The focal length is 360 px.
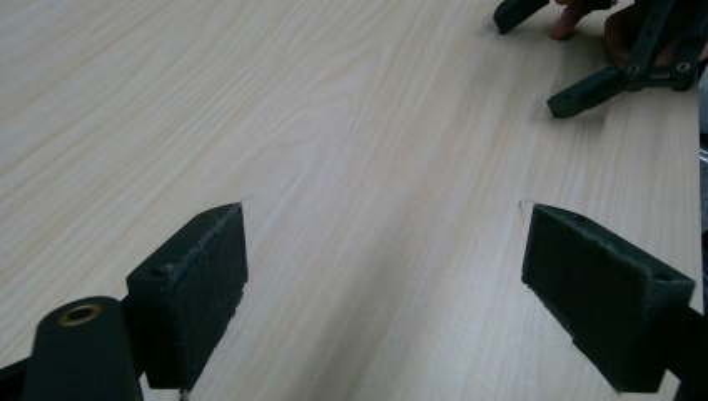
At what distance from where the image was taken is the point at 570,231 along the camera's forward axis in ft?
0.27

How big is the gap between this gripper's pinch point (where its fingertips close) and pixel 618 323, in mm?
63

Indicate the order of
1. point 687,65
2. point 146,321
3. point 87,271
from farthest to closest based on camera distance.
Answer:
point 687,65
point 87,271
point 146,321

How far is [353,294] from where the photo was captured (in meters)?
0.18

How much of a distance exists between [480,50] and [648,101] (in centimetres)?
13.2

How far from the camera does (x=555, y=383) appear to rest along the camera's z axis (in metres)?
0.17

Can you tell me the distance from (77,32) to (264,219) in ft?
0.69

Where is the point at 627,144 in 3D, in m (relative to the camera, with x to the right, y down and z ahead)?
(0.188, -0.039, 0.248)

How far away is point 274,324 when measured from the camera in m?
0.17

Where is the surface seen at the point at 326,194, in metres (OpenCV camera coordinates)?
(-0.016, -0.004, 0.208)

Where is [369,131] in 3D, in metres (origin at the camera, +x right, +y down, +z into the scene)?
(0.010, -0.045, 0.235)

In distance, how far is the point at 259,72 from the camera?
25.4cm

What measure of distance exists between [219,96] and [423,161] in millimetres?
140

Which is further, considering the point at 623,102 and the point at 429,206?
the point at 623,102

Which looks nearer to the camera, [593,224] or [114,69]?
[593,224]

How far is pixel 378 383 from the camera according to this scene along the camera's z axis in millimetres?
162

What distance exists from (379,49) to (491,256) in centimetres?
17.5

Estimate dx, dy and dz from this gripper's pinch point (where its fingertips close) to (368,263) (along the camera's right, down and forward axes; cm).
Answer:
(-0.2, 2.5, 7.6)

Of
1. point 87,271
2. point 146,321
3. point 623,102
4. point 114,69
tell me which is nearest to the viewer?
point 146,321

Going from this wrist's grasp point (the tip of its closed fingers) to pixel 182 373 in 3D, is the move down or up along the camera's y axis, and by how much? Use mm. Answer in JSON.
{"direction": "down", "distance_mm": 25}

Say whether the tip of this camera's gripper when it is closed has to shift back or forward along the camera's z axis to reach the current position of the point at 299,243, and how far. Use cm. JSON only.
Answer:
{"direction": "forward", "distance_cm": 7.9}

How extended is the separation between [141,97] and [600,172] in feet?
0.99

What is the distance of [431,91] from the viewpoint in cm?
25.8

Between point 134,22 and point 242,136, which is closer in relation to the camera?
point 242,136

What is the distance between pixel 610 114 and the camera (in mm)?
262

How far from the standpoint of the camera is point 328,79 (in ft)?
0.84

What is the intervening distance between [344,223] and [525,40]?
226 mm
